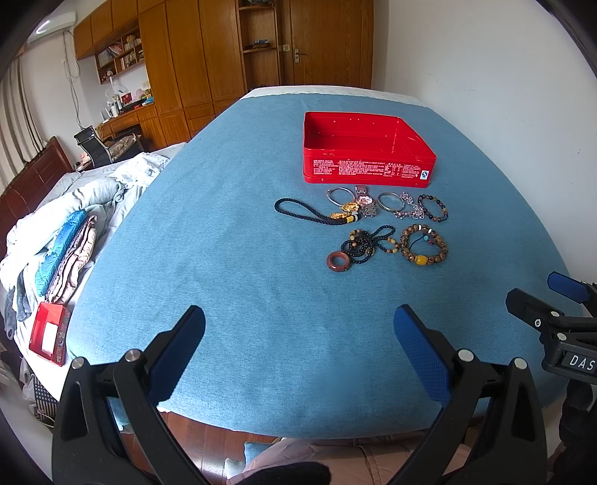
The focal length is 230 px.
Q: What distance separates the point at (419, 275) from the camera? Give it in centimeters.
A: About 26.1 centimetres.
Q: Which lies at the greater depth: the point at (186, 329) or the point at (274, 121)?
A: The point at (274, 121).
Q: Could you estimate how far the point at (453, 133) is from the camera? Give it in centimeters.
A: About 64.4 centimetres.
